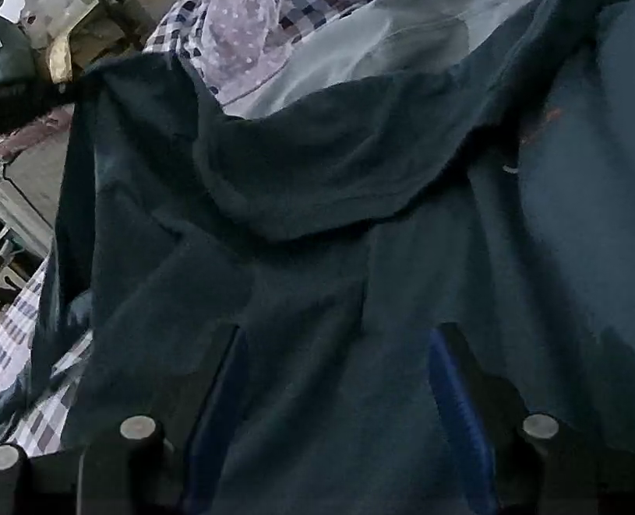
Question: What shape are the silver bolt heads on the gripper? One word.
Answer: Round

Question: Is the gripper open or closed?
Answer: The gripper is open, with its two fingers apart.

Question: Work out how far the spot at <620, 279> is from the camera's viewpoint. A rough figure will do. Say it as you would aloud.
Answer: fourteen centimetres

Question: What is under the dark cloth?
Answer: A checked black-and-white cloth is under it.

